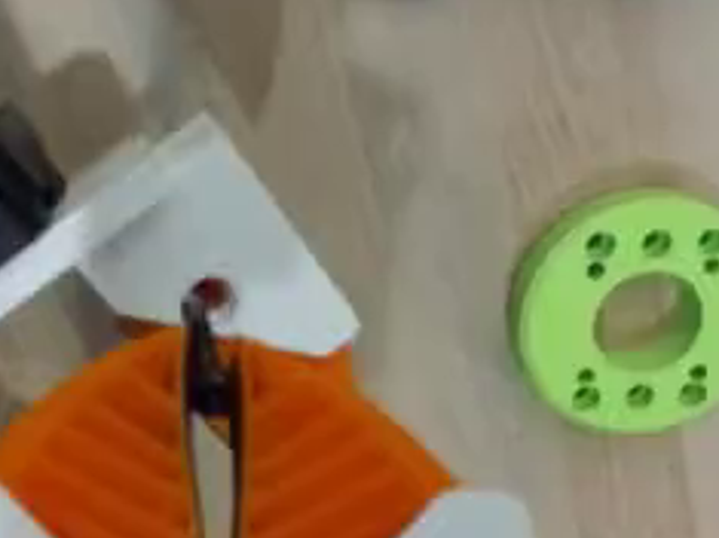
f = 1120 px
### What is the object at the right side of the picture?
It is a round, ring-shaped part with a large central hole and several smaller holes.

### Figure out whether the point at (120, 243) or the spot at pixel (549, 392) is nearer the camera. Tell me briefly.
Should be the point at (120, 243).

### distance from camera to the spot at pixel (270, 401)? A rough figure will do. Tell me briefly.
Close to 18 cm.

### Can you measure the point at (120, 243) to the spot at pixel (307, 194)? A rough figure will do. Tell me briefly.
About 18 cm, straight-line.

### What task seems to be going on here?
The gripper seems to be working near a green ring-shaped part, perhaps to pick it up.

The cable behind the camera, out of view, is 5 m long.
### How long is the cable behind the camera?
The cable is 5 m long.

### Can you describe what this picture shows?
A blurry close-up looks down on a light wood-grain surface with a bright green ring-shaped part on the right, and orange ribbed pieces and a white bracket-like part on the left.

